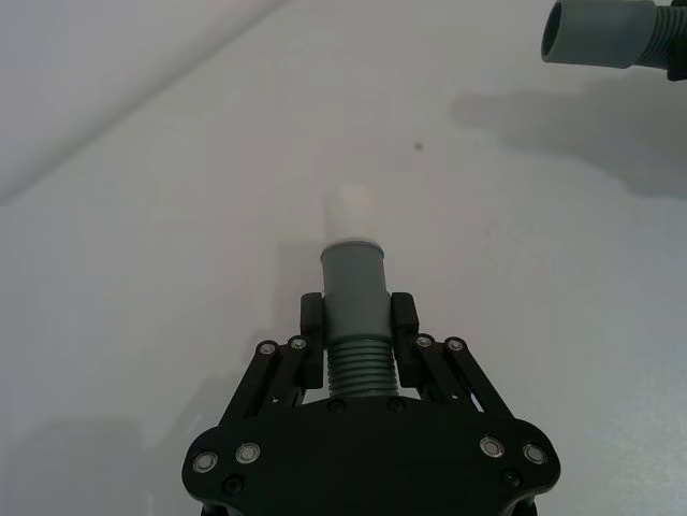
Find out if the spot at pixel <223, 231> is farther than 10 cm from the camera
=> Yep.
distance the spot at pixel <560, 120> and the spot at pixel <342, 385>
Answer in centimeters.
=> Around 21.6 cm.
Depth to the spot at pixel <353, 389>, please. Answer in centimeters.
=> Around 13.4 cm.
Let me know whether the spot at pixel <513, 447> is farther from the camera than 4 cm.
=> Yep.
